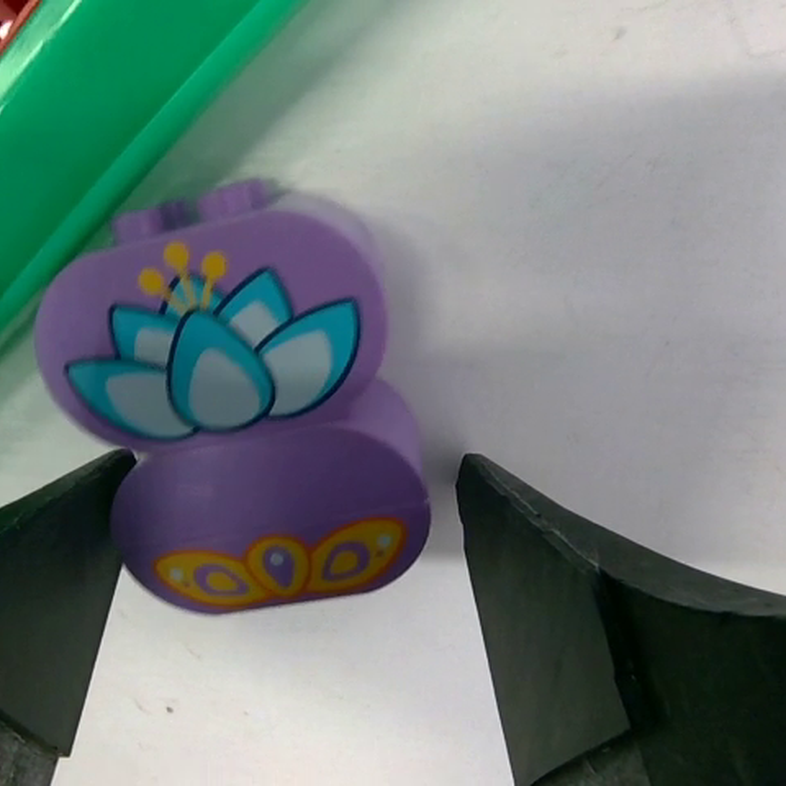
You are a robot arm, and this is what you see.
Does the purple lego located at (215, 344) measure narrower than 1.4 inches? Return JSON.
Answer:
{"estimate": false}
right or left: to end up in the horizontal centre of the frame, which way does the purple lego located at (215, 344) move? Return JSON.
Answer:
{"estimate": "right"}
